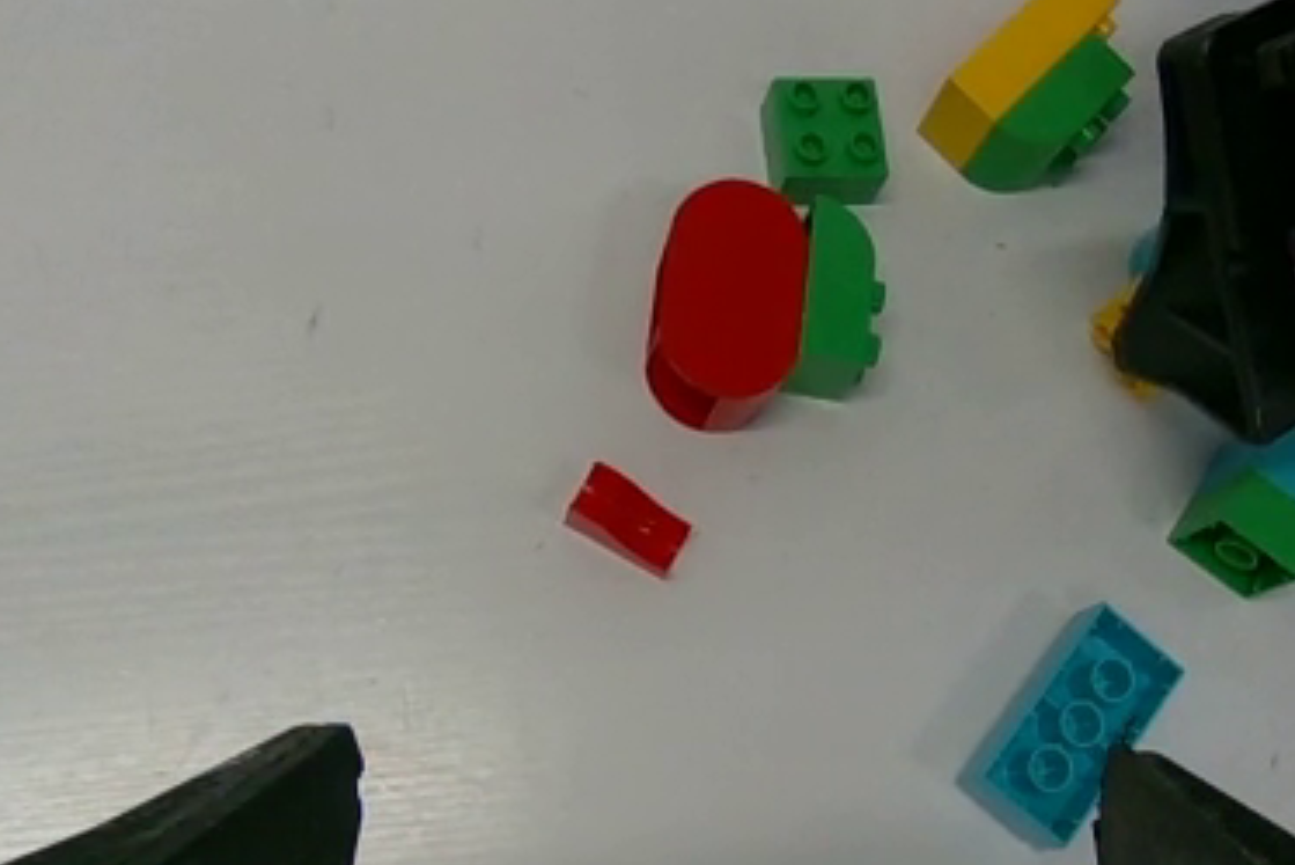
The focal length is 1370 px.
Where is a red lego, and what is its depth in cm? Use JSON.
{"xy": [730, 272], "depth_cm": 36.9}
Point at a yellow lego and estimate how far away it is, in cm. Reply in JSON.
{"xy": [1071, 12], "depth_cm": 40.8}
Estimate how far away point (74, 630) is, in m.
0.346
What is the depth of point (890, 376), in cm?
40.8
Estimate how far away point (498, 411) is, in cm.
38.0
